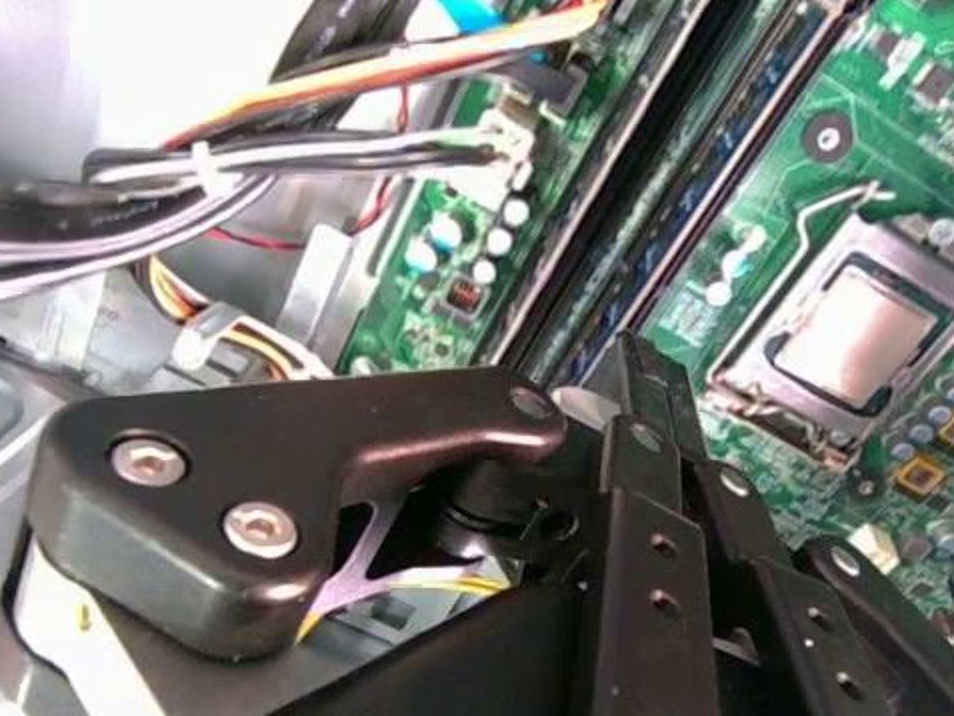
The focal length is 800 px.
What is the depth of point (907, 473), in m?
0.234
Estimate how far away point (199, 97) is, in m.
0.210
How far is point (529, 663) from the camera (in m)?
0.079
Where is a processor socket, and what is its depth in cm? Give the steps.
Location: (847, 333)
Edge pixels: (762, 427), (925, 245)
Size in the image = √((925 − 762)² + (427 − 245)²) = 244 px
Actual size ≈ 6.6 cm
Depth = focal length × actual size ÷ size in the image = 800 × 6.6 ÷ 244 = 21.6 cm
